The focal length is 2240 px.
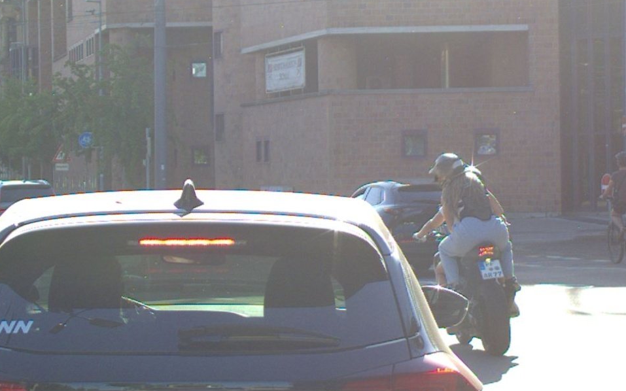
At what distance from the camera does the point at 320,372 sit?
5.66 metres

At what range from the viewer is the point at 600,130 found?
75.1m

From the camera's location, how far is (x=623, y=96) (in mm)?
74681

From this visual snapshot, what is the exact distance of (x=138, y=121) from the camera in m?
78.9

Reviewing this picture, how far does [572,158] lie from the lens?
245 feet

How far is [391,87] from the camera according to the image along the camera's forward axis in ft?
246

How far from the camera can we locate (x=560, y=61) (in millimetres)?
74735

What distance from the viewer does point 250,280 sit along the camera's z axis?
5.97 meters

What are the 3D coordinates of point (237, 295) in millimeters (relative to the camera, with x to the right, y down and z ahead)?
(-201, 261, 5907)

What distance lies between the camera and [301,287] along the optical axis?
596 centimetres

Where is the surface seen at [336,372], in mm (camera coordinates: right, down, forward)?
(60, 443, 5637)
